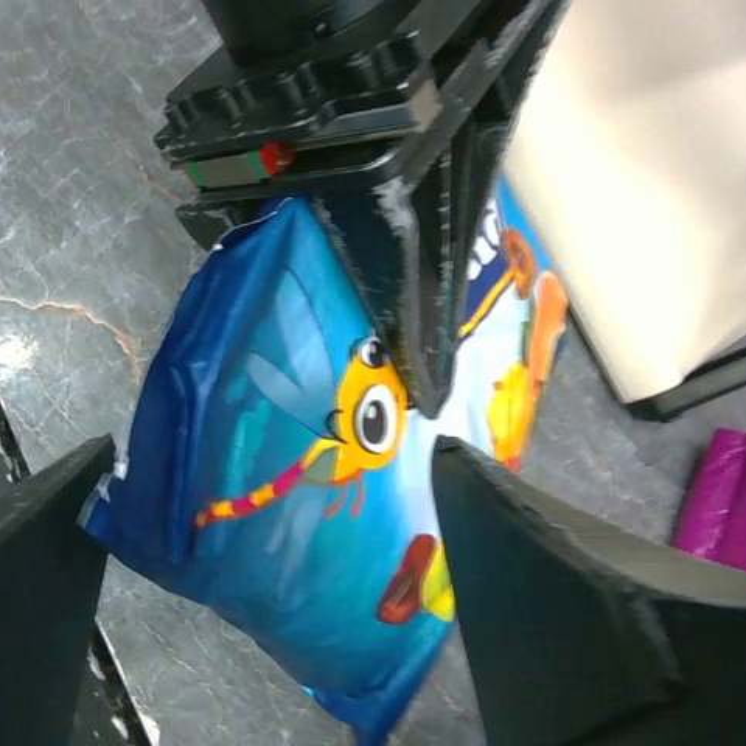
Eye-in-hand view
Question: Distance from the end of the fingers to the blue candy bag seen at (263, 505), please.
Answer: about 1.2 cm

